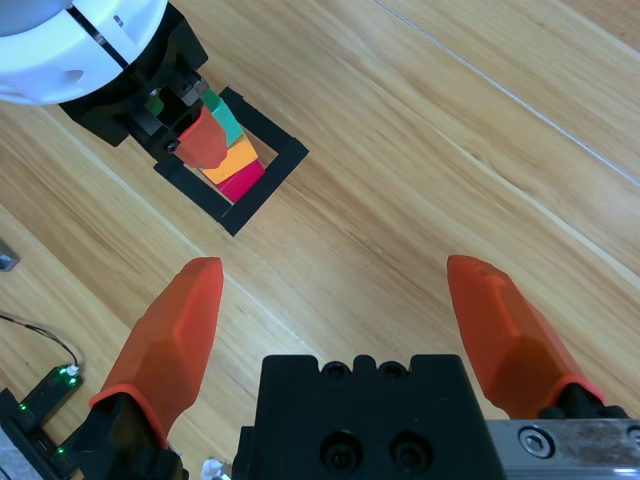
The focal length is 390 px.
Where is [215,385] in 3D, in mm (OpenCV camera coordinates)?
(-87, 115, 327)

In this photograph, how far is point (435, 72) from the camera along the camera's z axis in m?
0.35

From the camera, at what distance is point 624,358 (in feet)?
1.02

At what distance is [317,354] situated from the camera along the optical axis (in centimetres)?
32.5

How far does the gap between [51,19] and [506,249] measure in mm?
326

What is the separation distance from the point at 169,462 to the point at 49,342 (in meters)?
0.34

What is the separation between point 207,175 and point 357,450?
0.802ft

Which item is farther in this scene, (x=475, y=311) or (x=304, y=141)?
(x=304, y=141)

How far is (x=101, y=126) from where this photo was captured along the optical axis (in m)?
0.18

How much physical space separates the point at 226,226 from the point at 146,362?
0.863 ft

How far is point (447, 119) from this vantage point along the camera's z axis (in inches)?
13.68

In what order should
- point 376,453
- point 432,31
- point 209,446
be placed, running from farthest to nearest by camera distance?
point 432,31 → point 209,446 → point 376,453

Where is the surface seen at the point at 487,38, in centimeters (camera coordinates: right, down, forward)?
(15.4, -19.3, 35.6)

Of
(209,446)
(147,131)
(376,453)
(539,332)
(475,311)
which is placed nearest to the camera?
(376,453)

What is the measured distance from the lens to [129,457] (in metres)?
0.08

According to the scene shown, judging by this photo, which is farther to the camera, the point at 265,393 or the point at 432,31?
the point at 432,31

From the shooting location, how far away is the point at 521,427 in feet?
0.25

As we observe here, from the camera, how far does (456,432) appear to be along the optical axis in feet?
0.22

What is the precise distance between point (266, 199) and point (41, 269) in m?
0.21

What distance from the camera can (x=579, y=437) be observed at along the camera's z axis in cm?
7.4

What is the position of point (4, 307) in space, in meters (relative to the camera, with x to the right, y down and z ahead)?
(-0.282, 0.053, 0.347)

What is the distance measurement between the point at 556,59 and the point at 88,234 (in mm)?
451
